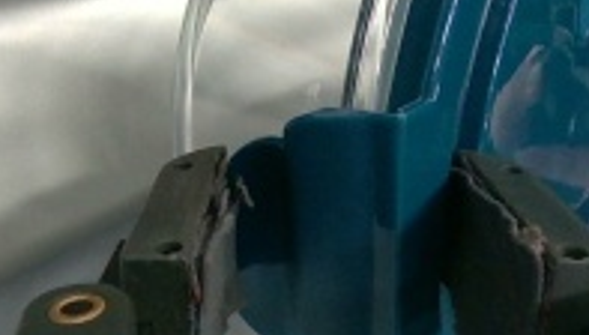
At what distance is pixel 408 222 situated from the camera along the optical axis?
0.309ft

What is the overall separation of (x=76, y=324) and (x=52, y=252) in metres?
0.127

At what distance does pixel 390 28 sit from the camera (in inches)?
3.79

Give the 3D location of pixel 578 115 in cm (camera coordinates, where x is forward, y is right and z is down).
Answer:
(17.4, 7.5, -1.4)

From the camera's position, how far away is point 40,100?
20.4 centimetres

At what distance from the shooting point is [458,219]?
9.8 centimetres

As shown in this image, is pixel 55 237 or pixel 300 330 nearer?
pixel 300 330

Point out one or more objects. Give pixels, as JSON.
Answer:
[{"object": "dark teal plastic lid", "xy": [521, 16]}]

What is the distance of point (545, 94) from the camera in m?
0.155

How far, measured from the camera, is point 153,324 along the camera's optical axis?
0.246 ft

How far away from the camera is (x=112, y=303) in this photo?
70 mm

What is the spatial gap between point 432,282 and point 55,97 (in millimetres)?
149

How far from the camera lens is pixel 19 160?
189mm

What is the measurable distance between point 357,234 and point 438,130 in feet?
0.063

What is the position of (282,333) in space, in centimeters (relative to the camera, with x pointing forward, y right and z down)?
(12.1, -0.2, 3.1)

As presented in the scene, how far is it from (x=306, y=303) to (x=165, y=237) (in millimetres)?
32

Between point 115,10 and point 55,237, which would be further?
point 115,10

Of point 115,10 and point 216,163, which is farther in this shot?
point 115,10
